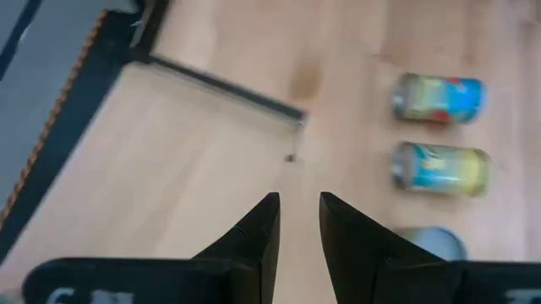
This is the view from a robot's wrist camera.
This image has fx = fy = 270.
<question>Tell me how far into the scene the pale-labelled can at pixel 442,169 sits, measured from the camera.
1: 20 cm
2: 35 cm</question>
<answer>2: 35 cm</answer>
<question>How wide do my fingers need to spread to hold the pale-labelled can at pixel 442,169?
1: 3 cm
2: 12 cm
3: 6 cm</question>
<answer>3: 6 cm</answer>
